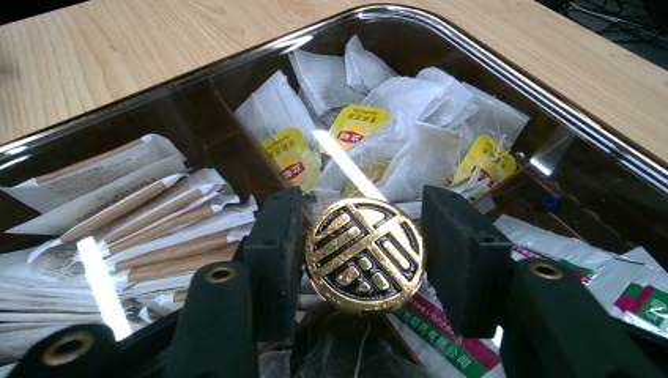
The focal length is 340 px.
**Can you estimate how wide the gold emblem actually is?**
I'd say 3.0 cm.

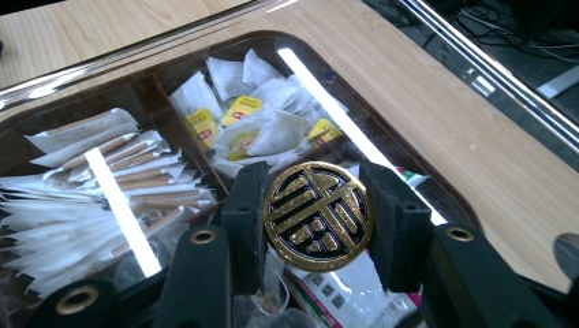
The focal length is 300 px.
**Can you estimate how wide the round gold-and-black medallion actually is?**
I'd say 3.3 cm.

